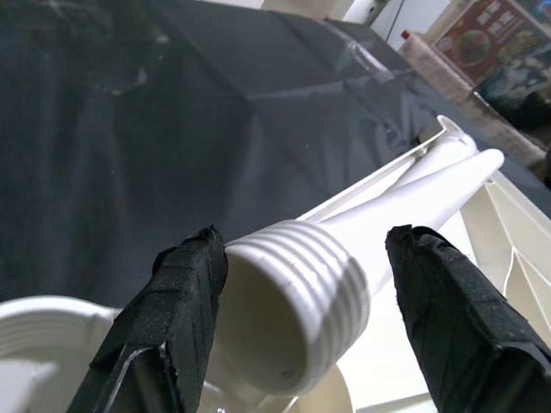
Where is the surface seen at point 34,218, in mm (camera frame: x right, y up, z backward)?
(-101, -8, -148)

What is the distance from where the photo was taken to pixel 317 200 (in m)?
0.259

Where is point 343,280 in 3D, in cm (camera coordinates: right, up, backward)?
(2.0, -2.4, -10.2)

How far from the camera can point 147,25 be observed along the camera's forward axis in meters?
0.295

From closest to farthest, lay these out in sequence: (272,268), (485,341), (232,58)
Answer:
1. (485,341)
2. (272,268)
3. (232,58)

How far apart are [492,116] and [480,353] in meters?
1.117

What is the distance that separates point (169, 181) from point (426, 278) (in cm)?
15.4

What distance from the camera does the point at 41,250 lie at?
0.464 ft

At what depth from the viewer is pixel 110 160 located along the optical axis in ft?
0.613

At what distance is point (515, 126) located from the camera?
1.003 metres

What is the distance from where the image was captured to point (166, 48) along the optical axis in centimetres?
28.8

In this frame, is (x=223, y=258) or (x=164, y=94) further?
(x=164, y=94)

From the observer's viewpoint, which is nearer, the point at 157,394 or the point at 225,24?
the point at 157,394

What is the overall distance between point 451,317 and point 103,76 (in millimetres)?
236

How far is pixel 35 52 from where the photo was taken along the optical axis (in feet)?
0.683

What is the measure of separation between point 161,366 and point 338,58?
0.514m

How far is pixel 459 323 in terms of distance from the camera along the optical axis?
0.068 metres

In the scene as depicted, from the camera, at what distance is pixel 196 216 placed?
19.4 centimetres

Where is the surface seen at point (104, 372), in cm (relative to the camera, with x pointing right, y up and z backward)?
(-2.8, -2.9, -5.9)

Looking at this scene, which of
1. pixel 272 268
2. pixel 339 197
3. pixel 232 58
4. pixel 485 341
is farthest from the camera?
pixel 232 58

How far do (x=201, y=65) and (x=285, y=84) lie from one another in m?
0.096

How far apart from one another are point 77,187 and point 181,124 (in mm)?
87

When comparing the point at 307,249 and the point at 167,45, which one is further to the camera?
the point at 167,45
